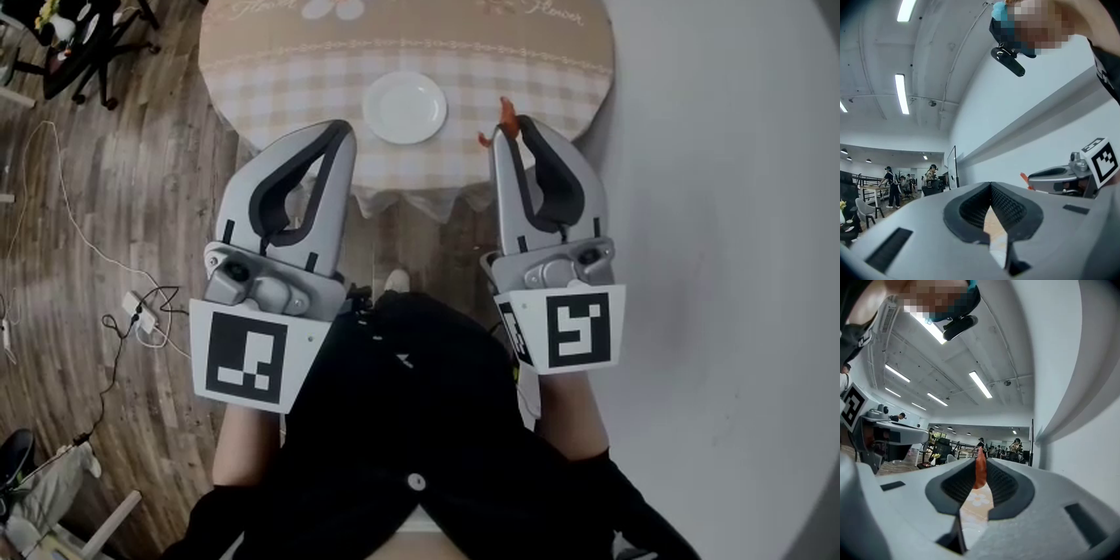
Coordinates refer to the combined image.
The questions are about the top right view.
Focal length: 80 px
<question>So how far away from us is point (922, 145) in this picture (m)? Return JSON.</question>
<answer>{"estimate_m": 2.875}</answer>
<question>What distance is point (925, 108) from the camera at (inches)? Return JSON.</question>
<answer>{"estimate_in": 92.8}</answer>
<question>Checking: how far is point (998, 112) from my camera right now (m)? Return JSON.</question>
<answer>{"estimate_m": 0.730}</answer>
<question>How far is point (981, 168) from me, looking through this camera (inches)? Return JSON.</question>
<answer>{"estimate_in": 49.5}</answer>
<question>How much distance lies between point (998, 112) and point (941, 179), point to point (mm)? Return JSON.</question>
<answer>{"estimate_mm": 4522}</answer>
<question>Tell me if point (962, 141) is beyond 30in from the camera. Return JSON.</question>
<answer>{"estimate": true}</answer>
